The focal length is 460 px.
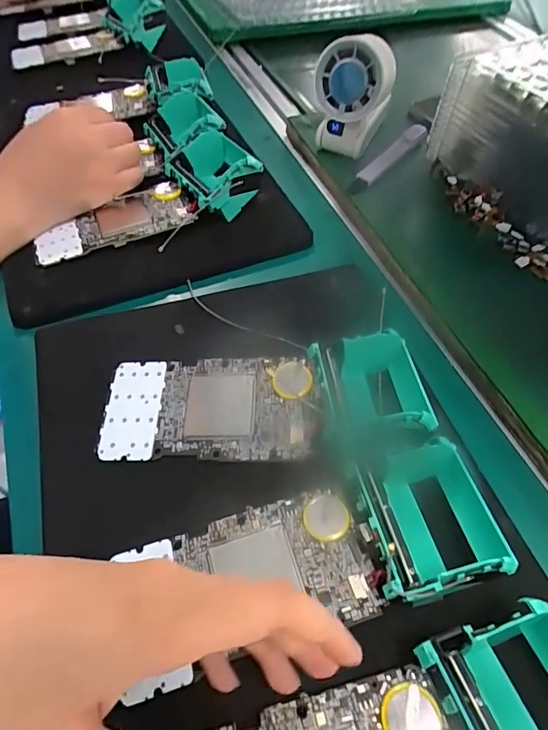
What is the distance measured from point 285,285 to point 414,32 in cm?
60.6

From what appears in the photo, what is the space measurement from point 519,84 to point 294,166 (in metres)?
0.206

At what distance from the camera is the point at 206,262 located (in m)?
0.377

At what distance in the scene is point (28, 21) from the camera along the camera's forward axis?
678 mm

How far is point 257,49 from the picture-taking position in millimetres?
678

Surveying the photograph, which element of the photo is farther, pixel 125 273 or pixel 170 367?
pixel 125 273

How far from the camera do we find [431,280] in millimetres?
372

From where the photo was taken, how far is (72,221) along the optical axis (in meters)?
0.385

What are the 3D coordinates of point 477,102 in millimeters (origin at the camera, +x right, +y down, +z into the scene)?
(179, -231, 402)

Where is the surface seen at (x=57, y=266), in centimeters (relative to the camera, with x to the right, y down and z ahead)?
(-17.2, -7.9, 36.3)

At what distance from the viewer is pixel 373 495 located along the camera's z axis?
23.6 cm

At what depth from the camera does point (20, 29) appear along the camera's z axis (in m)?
0.690

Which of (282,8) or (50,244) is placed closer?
(50,244)

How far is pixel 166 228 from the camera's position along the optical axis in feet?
1.248

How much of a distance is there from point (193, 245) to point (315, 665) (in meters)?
0.311

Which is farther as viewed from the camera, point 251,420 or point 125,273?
point 125,273

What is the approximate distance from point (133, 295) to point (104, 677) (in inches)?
11.06

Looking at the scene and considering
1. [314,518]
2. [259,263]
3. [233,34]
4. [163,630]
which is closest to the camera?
[163,630]

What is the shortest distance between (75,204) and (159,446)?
23.6 cm

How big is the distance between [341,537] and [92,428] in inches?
6.32

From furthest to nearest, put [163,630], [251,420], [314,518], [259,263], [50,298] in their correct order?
[259,263]
[50,298]
[251,420]
[314,518]
[163,630]

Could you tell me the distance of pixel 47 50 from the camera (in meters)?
0.609

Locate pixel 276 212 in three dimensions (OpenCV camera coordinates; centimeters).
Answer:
(0.2, -13.7, 40.7)
